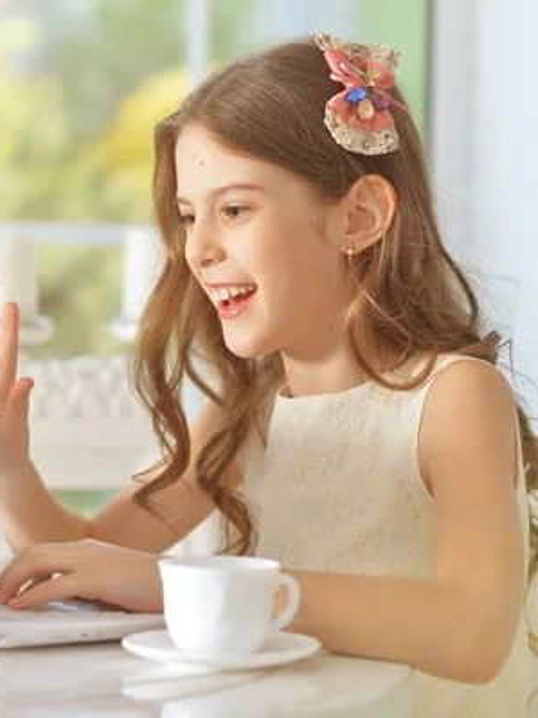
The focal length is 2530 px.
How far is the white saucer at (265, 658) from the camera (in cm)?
168.4
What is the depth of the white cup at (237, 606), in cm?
167.1
